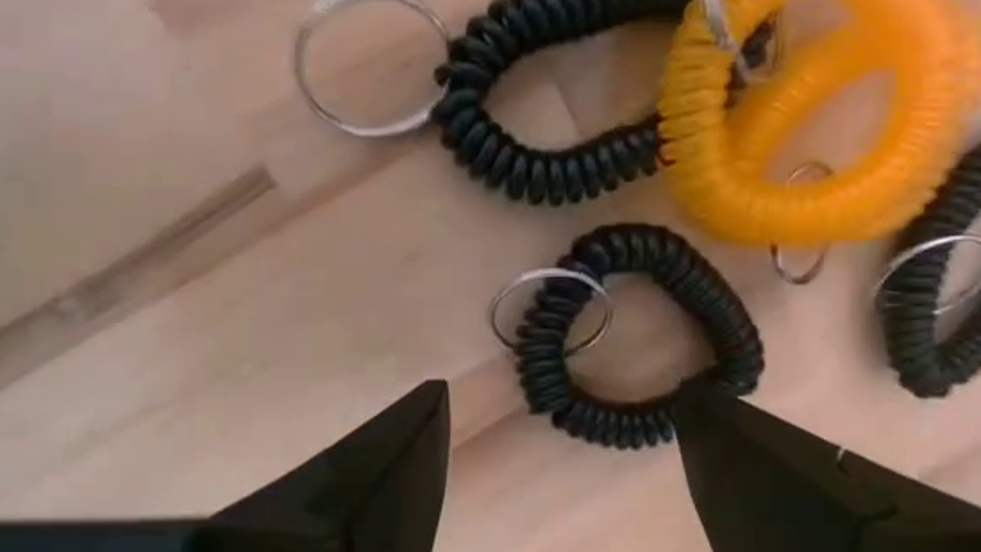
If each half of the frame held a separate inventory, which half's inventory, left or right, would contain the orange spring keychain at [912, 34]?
right
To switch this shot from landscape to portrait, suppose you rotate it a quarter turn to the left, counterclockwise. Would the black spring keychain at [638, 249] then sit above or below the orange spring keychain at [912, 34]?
below
